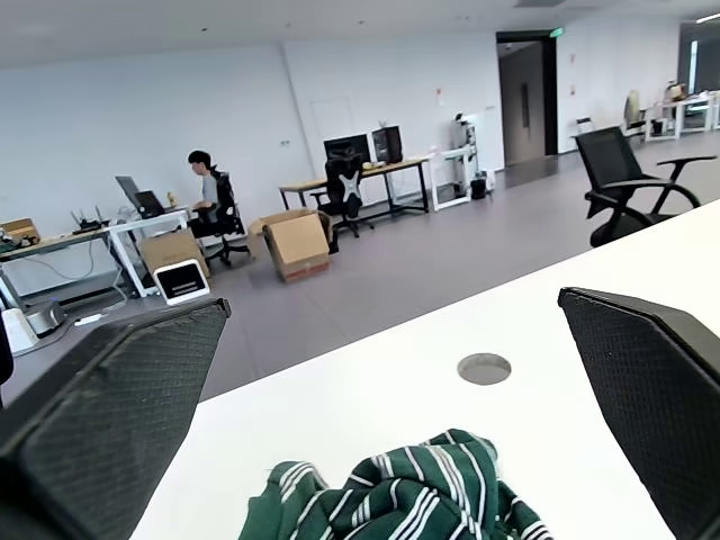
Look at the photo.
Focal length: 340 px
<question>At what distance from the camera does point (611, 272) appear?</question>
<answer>~479 millimetres</answer>
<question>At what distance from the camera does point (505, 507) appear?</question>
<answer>~212 millimetres</answer>
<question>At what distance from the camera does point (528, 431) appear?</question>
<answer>~269 millimetres</answer>
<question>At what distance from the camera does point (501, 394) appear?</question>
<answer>~315 millimetres</answer>
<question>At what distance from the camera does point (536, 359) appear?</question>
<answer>~348 millimetres</answer>
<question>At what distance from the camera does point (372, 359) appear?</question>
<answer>~411 millimetres</answer>
